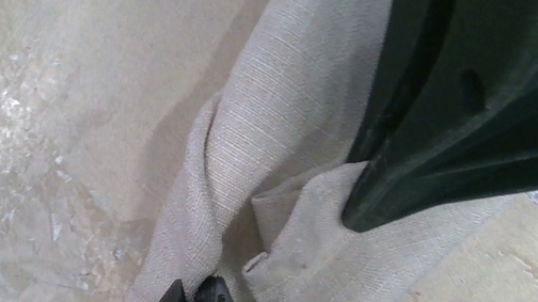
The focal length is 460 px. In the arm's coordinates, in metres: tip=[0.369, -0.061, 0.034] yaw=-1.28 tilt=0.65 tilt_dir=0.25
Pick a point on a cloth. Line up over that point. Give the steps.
Cloth: pixel (263, 183)
Going straight down, the gripper lands at: (201, 265)
Error right in the picture ≈ 0.021 m
Error up in the picture ≈ 0.032 m
Picture right, in the arm's axes = (cos(yaw), sin(yaw)) = (cos(-1.28), sin(-1.28)) = (0.287, -0.958)
Picture up, in the arm's axes = (-sin(yaw), cos(yaw)) = (0.958, 0.287)
Move = error right × picture right + error up × picture up = 0.021 × (0.287, -0.958) + 0.032 × (0.958, 0.287) = (0.037, -0.011) m
Target = tip + move = (0.369, -0.061) + (0.037, -0.011) = (0.406, -0.072) m
Distance to move = √(0.037² + (-0.011)²) = 0.039 m
Lined up before the move (within 0.02 m)? 0.039 ≥ 0.02, so no
